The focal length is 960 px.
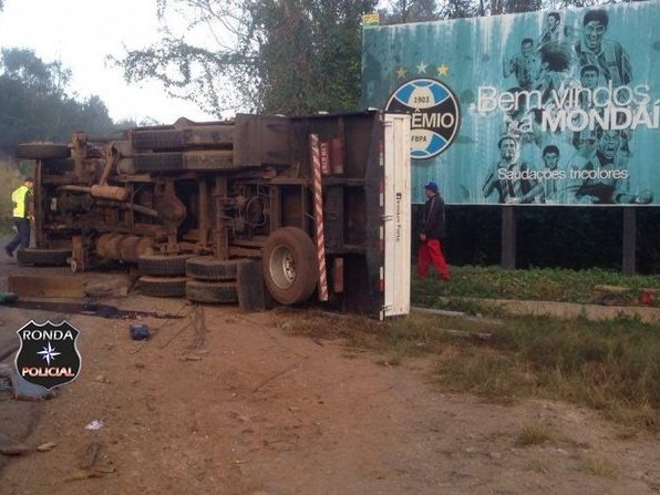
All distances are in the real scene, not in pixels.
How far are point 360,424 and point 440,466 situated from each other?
3.49 ft

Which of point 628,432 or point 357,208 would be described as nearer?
point 628,432

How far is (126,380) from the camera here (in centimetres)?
828

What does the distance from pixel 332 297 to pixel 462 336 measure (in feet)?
5.88

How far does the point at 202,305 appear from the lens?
11.7m

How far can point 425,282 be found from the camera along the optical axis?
1439cm

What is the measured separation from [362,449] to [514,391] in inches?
79.2

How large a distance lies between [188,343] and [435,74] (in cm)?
802

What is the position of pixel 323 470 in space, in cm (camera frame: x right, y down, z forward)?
(-4, 145, 627)

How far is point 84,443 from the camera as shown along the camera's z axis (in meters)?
6.59

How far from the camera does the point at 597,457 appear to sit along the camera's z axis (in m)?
6.51

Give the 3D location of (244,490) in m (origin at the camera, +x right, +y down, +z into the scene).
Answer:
(-0.53, 1.49, 5.89)

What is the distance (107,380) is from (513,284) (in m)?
7.75

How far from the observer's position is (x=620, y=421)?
291 inches

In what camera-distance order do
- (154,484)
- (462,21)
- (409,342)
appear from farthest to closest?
(462,21) > (409,342) > (154,484)

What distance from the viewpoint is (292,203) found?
38.8 ft

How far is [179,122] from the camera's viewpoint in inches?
494

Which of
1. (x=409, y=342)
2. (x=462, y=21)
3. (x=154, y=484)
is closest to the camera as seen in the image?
(x=154, y=484)

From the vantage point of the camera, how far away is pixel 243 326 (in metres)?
10.6

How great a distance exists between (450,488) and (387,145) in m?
5.66

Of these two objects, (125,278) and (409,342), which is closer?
(409,342)

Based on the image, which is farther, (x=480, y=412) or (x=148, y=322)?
(x=148, y=322)

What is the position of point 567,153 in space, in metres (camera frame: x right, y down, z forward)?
(3.75, -1.49, 15.38)
